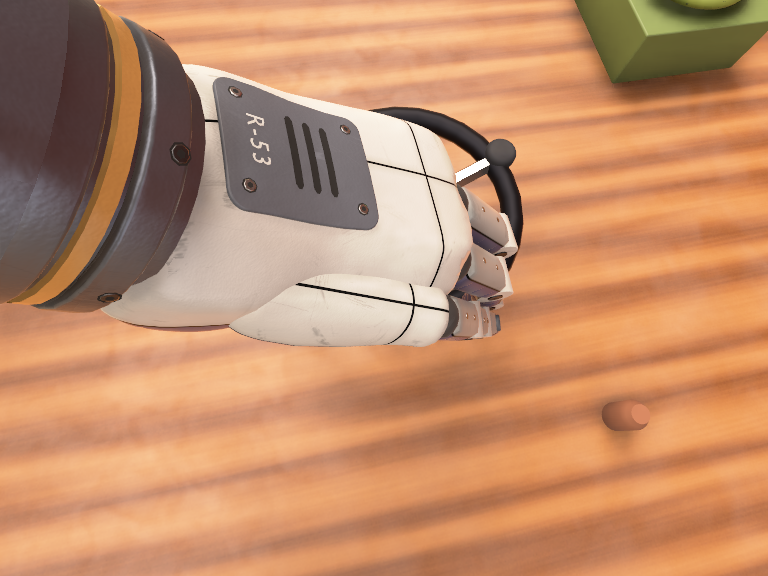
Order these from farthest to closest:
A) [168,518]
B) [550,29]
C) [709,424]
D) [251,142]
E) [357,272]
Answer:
[550,29], [709,424], [168,518], [357,272], [251,142]

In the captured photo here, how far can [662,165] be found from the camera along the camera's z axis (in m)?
0.44

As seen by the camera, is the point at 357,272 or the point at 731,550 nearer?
the point at 357,272

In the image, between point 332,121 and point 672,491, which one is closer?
point 332,121

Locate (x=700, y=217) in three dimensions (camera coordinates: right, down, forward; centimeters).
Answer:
(29.5, -6.6, 42.6)

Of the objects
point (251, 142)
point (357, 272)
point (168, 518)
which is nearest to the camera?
point (251, 142)

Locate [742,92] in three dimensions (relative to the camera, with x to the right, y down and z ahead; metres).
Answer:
(0.375, -0.204, 0.478)

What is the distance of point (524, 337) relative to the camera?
1.239 feet

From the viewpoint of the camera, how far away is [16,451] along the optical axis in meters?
0.33

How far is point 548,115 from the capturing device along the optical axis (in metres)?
0.45

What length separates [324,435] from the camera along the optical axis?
343mm

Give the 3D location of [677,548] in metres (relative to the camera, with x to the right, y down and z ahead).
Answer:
(0.215, 0.191, 0.335)

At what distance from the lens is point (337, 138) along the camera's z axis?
0.392 ft

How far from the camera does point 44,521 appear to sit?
12.32 inches

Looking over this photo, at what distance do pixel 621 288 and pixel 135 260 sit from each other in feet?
1.33

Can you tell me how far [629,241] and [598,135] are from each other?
114mm

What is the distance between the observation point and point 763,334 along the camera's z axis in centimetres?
39.3

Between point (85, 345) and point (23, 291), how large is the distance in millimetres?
328

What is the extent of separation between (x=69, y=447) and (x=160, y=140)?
34.5 centimetres

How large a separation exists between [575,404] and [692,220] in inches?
8.44

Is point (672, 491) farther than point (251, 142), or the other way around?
point (672, 491)

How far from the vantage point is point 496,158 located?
32.3 centimetres

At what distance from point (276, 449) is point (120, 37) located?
30.9 cm
